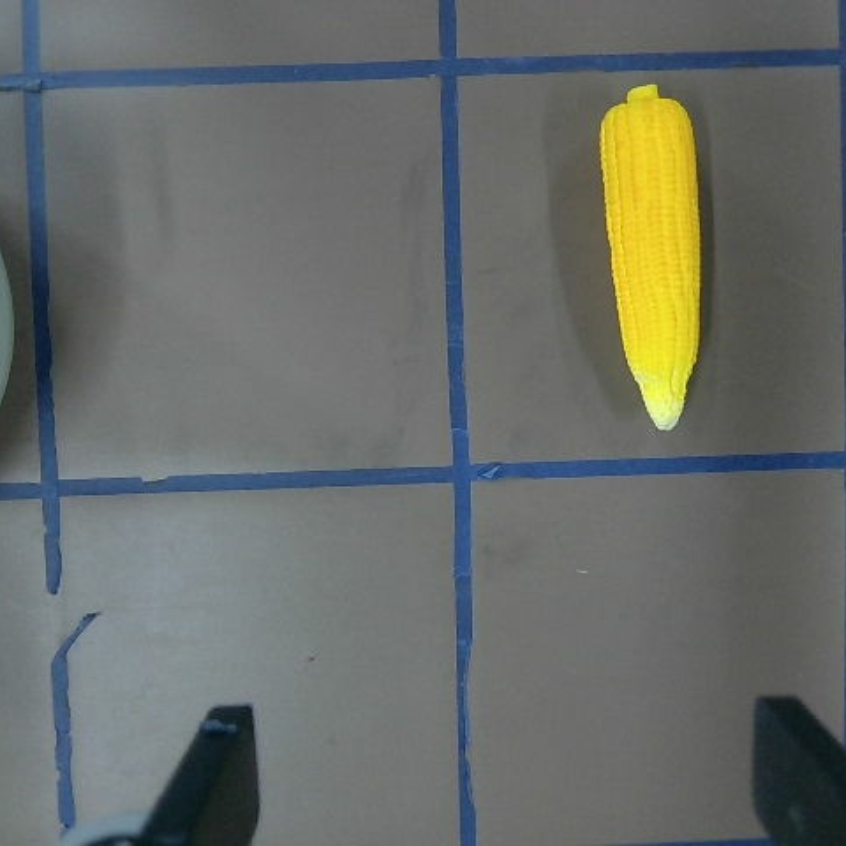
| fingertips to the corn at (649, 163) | 35.4 centimetres |
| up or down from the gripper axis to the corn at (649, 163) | up |
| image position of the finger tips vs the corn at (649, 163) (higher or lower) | lower |
